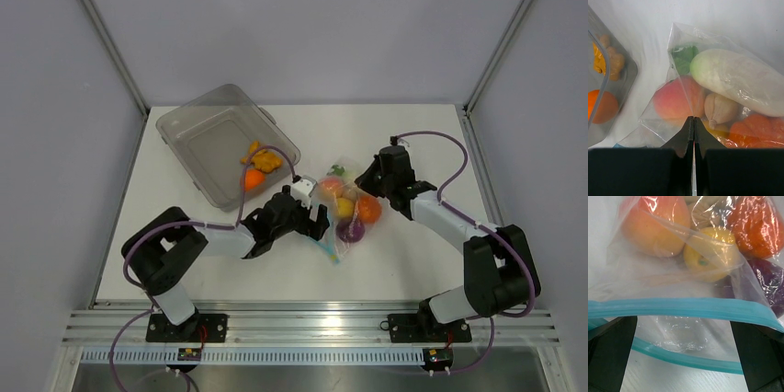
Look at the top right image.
Question: Estimate the garlic bulb at (720,108)'s real width, not how big it looks in the image. In metres, please. Return JSON.
Answer: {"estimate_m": 0.042}

